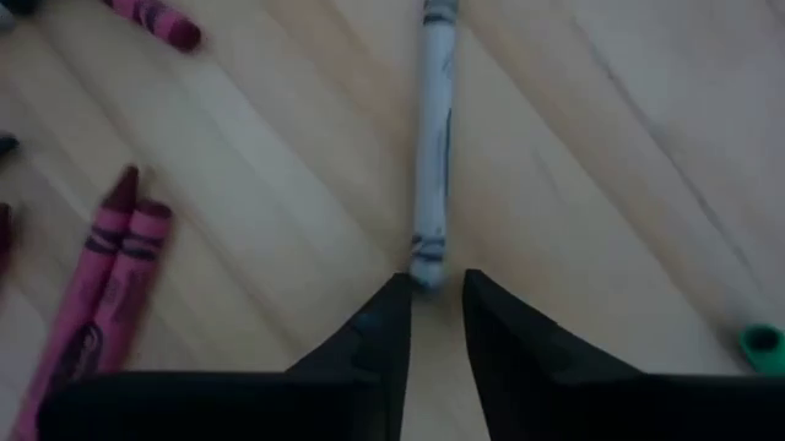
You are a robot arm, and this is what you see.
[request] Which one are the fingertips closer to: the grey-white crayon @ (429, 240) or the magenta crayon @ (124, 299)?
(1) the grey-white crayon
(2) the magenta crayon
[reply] (1)
